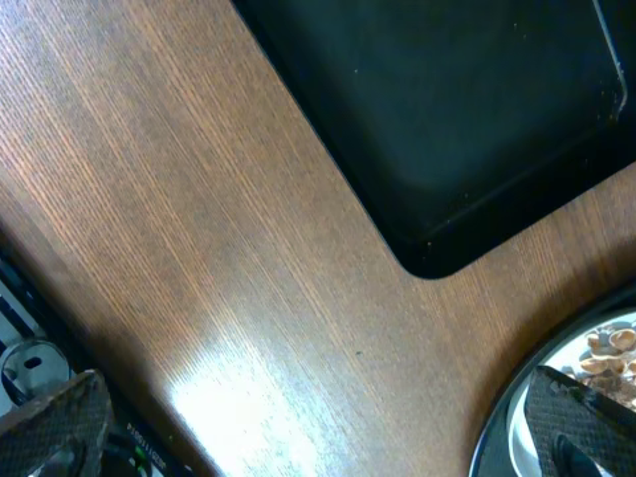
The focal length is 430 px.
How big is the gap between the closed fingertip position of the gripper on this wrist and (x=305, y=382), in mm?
234

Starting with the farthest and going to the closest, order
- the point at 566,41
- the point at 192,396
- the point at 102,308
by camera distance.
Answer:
1. the point at 192,396
2. the point at 102,308
3. the point at 566,41

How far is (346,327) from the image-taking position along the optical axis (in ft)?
1.004

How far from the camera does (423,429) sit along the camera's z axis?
0.340m

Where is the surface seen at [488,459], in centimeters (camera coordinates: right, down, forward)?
(14.1, 18.3, 35.0)

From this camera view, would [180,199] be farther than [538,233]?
No

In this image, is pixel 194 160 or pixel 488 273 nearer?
pixel 194 160

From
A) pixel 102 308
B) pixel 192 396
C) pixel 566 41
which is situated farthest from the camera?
pixel 192 396

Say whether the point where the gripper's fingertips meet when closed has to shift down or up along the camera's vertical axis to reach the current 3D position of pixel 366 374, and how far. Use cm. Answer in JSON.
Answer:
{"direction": "down", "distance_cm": 6.7}

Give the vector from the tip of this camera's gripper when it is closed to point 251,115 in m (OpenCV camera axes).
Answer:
(-0.040, -0.107, 0.161)

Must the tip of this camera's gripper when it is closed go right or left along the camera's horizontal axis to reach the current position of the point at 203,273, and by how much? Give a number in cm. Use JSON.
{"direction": "left", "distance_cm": 7.6}

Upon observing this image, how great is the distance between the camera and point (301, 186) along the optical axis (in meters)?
0.271

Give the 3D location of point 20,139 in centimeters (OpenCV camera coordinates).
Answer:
(-17.3, -5.7, 25.0)

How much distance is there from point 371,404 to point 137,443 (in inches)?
6.60

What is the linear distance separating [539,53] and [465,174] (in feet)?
0.270

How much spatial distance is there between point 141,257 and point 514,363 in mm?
283

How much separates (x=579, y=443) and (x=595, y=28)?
0.879ft

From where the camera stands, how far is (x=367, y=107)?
0.258 meters

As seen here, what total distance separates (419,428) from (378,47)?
0.282 metres

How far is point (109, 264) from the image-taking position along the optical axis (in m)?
0.277

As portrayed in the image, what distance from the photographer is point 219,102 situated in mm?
252

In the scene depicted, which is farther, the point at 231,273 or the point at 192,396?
the point at 192,396

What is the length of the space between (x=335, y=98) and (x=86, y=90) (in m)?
0.142

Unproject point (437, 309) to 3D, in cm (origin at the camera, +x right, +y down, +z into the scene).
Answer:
(8.6, 5.1, 30.7)

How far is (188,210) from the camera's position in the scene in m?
0.271

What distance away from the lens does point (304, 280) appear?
0.292 m

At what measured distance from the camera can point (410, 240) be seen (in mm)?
287
